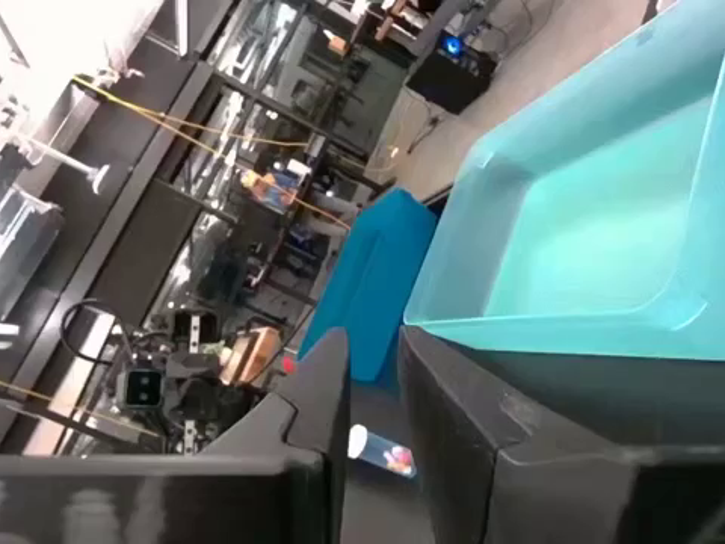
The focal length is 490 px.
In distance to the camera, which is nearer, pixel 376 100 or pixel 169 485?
pixel 169 485

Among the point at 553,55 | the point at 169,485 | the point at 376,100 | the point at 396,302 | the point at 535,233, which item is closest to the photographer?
the point at 169,485

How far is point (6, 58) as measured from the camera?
9.481ft

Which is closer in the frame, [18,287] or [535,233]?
[535,233]

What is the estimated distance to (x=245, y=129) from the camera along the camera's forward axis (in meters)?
4.629

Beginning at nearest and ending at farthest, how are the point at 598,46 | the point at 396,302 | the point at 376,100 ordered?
the point at 396,302 < the point at 598,46 < the point at 376,100

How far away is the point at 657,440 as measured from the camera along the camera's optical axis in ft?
0.777

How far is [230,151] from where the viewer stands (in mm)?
4555

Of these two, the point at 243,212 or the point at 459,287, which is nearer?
the point at 459,287

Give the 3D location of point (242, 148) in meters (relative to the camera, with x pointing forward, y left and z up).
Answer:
(4.592, 1.143, 1.168)

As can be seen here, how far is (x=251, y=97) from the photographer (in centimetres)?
464.2

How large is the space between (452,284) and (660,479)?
1.312 feet

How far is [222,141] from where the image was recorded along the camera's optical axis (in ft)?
14.886

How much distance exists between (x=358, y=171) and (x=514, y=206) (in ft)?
15.597

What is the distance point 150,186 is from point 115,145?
0.456 m

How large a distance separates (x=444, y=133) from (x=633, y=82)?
12.240 ft

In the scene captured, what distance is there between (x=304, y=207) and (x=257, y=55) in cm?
161.8

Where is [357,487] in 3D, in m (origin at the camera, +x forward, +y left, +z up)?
(0.501, 0.006, -0.220)

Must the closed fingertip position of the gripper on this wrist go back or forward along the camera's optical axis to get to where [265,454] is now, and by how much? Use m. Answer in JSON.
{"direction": "back", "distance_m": 0.053}

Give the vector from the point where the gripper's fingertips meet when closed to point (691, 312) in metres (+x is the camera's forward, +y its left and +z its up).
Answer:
(0.090, -0.125, 0.002)

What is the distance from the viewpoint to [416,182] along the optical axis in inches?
159.52

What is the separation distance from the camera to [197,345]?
581mm

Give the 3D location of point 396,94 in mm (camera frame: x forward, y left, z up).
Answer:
(5412, -366, 1952)

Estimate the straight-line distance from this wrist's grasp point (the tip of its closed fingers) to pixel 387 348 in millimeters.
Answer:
496

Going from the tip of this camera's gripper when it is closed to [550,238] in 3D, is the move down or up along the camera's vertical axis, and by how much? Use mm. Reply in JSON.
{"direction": "up", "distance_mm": 45}

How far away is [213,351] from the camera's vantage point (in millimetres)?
583

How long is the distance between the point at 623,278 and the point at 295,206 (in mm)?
4299
